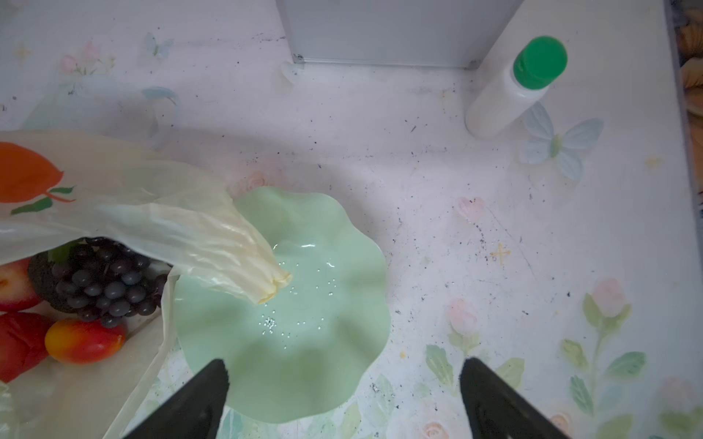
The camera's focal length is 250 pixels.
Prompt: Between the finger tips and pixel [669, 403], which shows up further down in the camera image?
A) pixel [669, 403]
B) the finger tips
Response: A)

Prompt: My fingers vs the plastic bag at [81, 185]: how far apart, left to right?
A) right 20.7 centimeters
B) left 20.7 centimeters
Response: B)

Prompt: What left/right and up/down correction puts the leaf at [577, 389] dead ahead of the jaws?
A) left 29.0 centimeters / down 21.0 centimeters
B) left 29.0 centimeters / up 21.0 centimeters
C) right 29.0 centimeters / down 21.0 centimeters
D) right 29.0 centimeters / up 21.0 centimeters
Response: C)

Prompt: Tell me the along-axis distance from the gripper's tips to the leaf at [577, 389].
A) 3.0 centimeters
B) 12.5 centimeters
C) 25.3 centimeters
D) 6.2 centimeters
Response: B)

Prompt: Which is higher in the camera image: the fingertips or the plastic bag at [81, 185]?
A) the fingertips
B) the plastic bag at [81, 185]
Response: B)

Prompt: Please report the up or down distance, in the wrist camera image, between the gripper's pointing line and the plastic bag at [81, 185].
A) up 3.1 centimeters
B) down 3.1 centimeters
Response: A)

